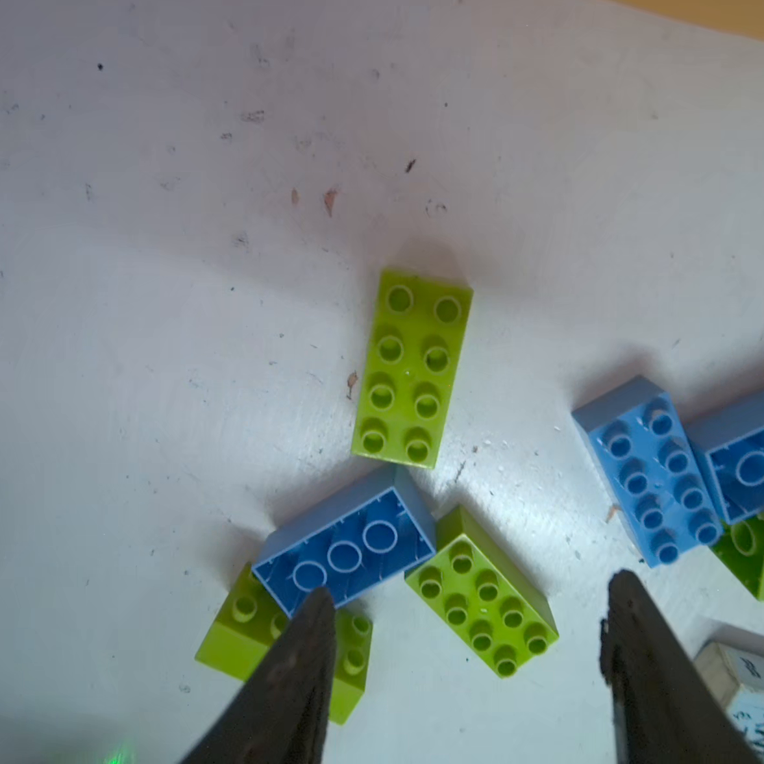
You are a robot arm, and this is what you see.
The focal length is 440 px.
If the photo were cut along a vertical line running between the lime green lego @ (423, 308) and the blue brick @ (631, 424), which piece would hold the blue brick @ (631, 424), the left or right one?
right

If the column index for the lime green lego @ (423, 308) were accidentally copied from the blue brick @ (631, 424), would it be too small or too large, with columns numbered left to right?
too large

